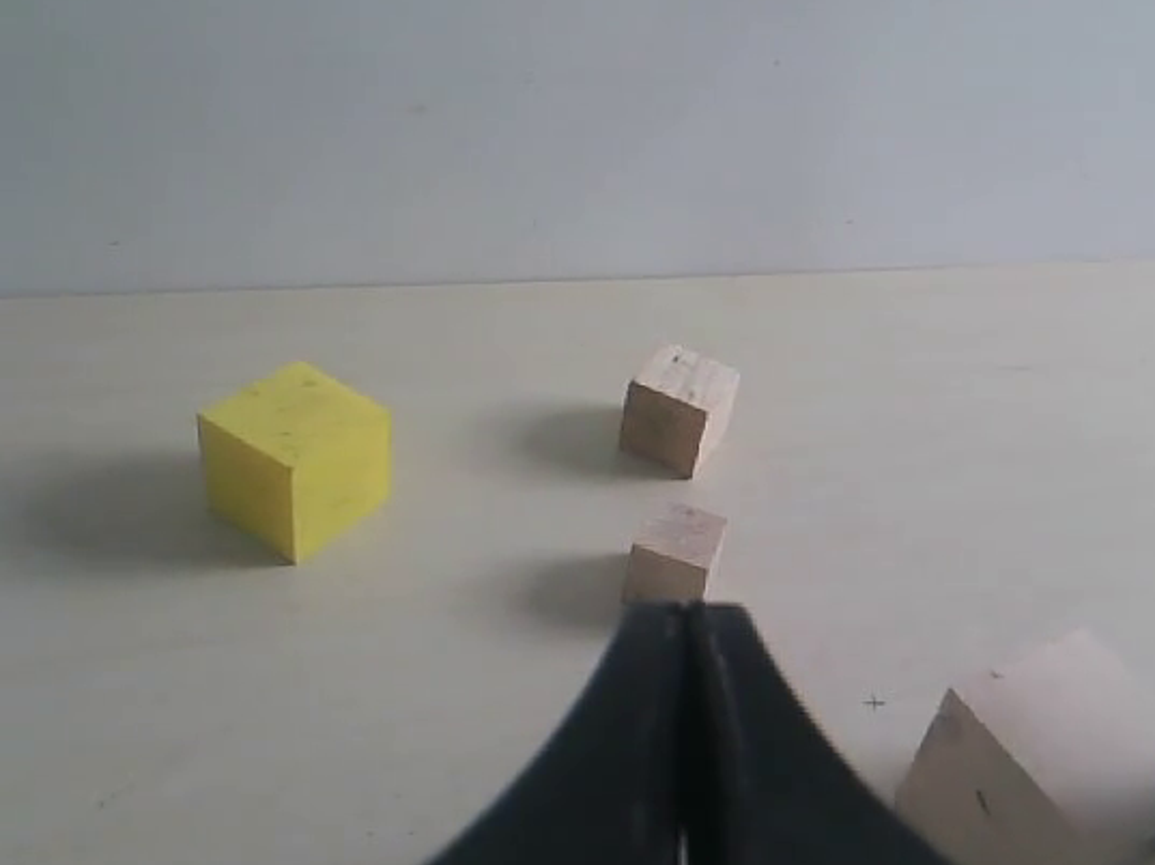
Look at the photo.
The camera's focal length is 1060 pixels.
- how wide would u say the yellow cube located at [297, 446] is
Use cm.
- 9.5cm
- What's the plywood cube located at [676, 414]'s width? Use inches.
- 2.4in
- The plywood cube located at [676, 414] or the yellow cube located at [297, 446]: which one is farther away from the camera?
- the plywood cube
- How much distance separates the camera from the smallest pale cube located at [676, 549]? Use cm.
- 49.4cm
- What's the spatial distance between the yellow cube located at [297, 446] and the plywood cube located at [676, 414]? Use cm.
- 19.9cm
